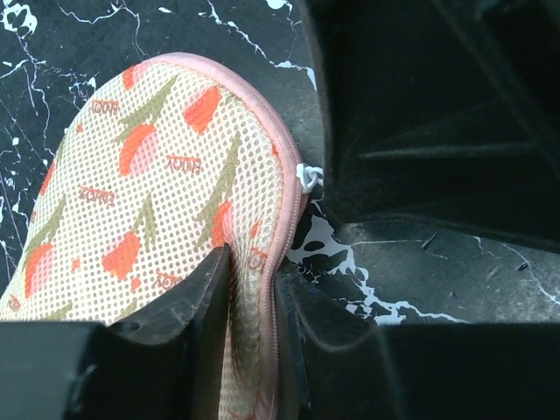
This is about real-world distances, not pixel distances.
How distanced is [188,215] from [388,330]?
13.1 cm

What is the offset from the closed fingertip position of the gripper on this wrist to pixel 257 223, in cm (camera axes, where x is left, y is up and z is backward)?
(-0.4, 1.5, 1.6)

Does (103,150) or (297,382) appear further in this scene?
(103,150)

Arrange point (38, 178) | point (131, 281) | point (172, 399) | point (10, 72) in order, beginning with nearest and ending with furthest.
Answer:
point (172, 399) < point (131, 281) < point (38, 178) < point (10, 72)

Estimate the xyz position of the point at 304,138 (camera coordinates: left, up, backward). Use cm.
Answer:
(-1.2, 3.6, -19.5)

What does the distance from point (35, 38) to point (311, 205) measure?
0.243 meters

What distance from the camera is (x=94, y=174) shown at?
178mm

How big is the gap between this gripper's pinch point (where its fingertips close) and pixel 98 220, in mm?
79

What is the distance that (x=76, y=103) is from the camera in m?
0.245

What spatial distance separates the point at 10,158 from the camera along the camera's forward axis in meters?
0.257

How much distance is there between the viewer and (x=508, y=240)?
7.8 centimetres

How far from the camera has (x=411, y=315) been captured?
0.560 feet

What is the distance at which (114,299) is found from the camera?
0.164m

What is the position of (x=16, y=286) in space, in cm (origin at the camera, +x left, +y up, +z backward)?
(13.6, -3.9, -18.4)

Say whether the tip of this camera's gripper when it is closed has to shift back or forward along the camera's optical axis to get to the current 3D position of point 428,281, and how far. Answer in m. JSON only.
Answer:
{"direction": "forward", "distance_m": 0.022}

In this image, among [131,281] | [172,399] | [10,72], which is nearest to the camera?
[172,399]

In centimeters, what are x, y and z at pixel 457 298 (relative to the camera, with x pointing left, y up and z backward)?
(-7.6, -3.8, -16.6)

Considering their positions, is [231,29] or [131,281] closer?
[131,281]

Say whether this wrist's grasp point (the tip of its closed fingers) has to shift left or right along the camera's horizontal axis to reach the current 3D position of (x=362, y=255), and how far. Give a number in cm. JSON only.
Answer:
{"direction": "right", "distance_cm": 5.1}

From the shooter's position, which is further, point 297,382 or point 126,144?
point 126,144

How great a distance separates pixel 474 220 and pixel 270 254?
0.208ft

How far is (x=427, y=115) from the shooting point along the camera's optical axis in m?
0.077

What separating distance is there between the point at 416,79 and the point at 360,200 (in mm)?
46

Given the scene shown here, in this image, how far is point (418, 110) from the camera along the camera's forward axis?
78 millimetres

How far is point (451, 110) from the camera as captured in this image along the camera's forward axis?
2.87 inches

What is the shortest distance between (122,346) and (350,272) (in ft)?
0.492
